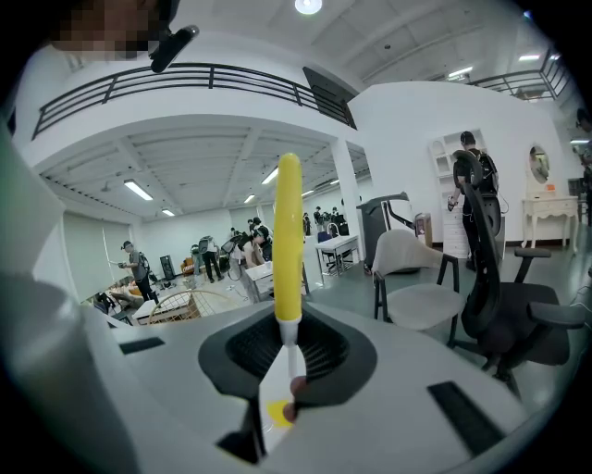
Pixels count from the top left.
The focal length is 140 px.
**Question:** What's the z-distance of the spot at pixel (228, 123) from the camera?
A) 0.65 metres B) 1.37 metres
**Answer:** B

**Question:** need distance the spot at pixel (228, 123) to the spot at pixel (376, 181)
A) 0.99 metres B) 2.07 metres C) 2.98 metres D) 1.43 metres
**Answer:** C

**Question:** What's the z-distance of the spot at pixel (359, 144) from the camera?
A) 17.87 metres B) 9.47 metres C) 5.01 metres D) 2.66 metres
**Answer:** D

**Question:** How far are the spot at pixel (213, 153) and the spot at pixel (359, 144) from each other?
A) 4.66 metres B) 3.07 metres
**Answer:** B

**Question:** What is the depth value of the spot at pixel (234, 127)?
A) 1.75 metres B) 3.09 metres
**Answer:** A

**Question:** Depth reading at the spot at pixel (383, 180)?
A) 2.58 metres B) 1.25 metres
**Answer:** A

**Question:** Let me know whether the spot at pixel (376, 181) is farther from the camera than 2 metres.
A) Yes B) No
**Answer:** A

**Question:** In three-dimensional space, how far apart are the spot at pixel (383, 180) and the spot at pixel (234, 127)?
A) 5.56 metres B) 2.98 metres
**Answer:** B

